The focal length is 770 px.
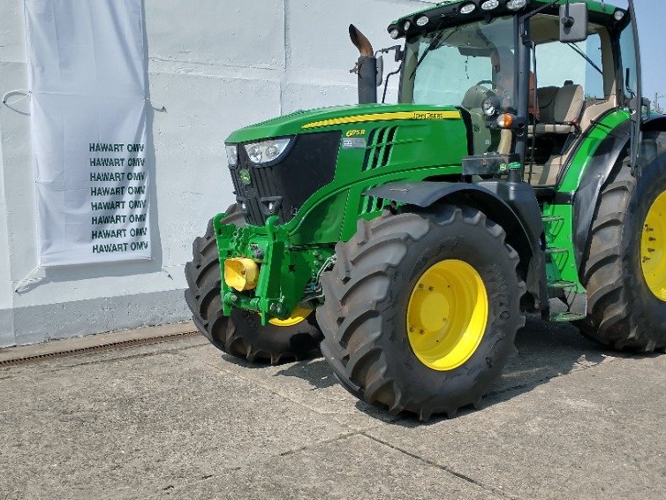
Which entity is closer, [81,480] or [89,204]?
[81,480]

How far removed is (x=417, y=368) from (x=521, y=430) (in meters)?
0.64

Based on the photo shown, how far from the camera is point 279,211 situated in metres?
4.65

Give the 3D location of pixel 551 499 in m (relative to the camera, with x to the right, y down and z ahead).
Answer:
(0.93, 1.06, 3.26)

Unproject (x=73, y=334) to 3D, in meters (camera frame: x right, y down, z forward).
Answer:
(-2.16, 0.71, 6.53)

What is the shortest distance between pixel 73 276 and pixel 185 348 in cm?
116

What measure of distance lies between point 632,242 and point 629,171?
0.50m

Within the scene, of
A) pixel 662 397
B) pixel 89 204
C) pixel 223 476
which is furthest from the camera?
pixel 89 204

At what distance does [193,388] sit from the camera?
201 inches

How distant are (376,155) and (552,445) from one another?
6.44 ft

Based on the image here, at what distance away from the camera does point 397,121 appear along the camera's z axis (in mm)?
4720

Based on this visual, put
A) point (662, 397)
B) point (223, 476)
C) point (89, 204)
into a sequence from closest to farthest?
point (223, 476)
point (662, 397)
point (89, 204)

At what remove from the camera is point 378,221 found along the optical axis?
424cm

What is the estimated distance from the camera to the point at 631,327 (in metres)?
5.17

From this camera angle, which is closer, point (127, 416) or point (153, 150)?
point (127, 416)

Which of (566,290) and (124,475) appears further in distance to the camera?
(566,290)

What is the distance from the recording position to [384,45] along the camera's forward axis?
27.8ft

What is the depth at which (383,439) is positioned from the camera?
159 inches

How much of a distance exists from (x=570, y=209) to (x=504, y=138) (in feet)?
2.37

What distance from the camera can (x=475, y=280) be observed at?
4.46 metres

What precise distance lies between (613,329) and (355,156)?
7.04 ft

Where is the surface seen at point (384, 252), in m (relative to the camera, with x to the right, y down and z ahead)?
(0.27, 0.01, 4.05)

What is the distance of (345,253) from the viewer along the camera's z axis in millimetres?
4113
